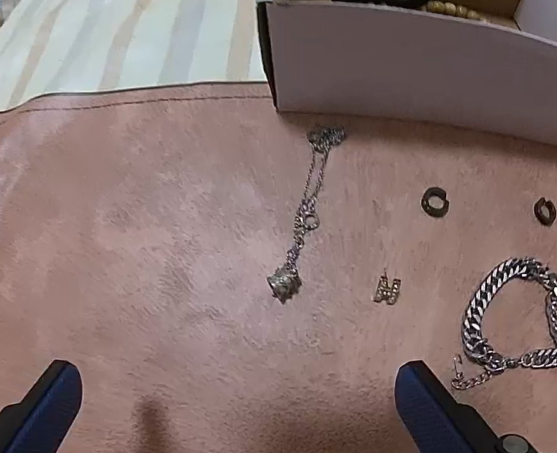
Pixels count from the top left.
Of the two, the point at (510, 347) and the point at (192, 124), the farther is the point at (192, 124).
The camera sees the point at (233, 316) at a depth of 15.1 centimetres.
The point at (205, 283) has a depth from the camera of 15.6 centimetres.
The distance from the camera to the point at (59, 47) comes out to 22.1 centimetres.
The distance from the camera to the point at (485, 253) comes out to 15.6 centimetres.
